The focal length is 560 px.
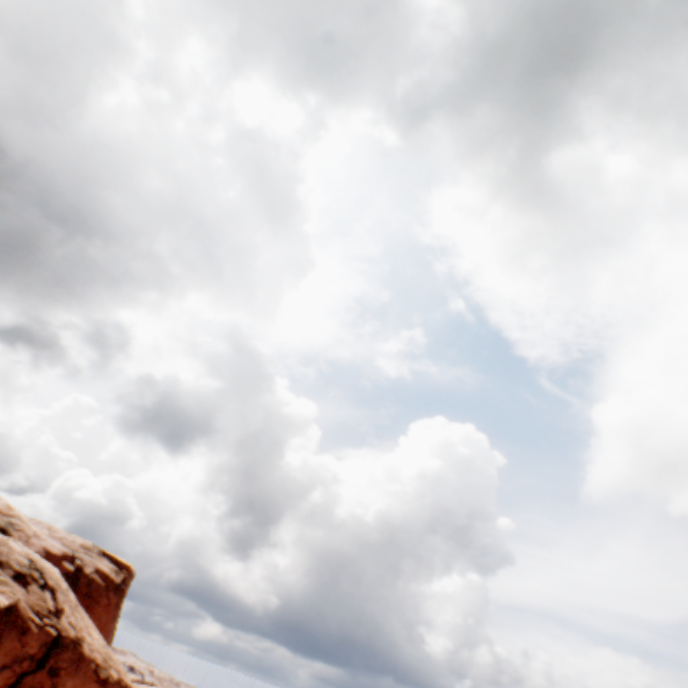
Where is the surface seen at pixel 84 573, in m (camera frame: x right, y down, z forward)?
(-17.33, 15.56, 36.61)

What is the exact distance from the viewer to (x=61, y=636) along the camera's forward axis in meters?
27.9

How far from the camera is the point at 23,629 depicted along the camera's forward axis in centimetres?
2564

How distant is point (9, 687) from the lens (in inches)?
1005

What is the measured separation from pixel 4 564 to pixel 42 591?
241 centimetres

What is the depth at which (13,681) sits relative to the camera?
81.6 feet

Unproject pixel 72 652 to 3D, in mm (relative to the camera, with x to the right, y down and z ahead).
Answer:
(-14113, 16165, 28187)

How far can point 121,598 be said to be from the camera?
39.0 metres

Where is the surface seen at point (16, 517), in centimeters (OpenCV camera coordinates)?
(-2050, 1110, 3462)

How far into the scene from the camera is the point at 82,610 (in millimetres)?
33628

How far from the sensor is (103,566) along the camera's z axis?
127ft

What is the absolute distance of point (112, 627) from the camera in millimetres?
38483

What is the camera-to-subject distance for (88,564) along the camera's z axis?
37472mm
